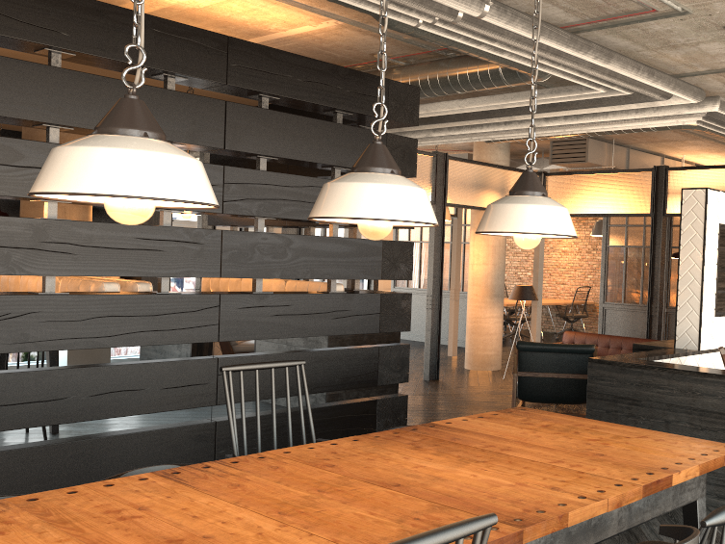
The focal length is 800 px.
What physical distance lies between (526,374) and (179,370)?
9.62ft

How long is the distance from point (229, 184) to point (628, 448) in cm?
322

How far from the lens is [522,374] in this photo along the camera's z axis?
6.79m

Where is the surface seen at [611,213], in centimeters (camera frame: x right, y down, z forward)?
(318, -78, 1004)

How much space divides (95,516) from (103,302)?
2.74m

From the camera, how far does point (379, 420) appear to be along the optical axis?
237 inches

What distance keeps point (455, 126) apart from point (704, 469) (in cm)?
573

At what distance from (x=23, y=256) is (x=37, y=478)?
3.71ft

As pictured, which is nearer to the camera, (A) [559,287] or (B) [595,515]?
(B) [595,515]

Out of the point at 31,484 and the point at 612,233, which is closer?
the point at 31,484

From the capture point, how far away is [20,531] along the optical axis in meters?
2.14

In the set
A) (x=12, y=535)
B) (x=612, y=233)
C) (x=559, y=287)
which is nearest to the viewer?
(x=12, y=535)

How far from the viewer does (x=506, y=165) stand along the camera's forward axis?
10720 millimetres

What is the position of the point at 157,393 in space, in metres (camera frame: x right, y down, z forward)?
(-1.11, 0.69, 5.04)

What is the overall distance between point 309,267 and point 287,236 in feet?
0.86

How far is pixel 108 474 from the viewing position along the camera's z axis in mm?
4895

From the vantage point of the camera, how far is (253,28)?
636cm

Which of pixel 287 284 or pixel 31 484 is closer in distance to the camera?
pixel 31 484

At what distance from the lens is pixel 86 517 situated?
2.23m

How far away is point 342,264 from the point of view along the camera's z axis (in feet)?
18.9

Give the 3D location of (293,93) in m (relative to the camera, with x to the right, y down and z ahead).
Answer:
(-0.41, -1.14, 5.50)

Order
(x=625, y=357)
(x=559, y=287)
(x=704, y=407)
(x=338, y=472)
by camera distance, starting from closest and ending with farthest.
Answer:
(x=338, y=472), (x=704, y=407), (x=625, y=357), (x=559, y=287)

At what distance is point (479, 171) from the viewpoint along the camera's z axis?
10.2 metres
